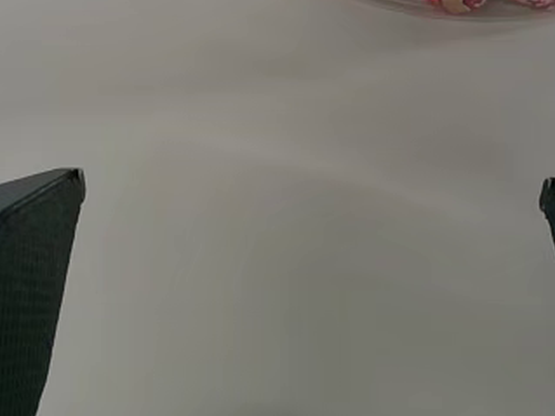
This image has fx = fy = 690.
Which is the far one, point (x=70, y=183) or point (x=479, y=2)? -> point (x=479, y=2)
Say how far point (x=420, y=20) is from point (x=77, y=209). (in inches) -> 5.8 inches
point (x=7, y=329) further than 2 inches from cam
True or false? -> true
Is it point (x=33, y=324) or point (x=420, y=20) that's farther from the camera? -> point (x=420, y=20)
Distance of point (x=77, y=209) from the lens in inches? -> 4.0 inches
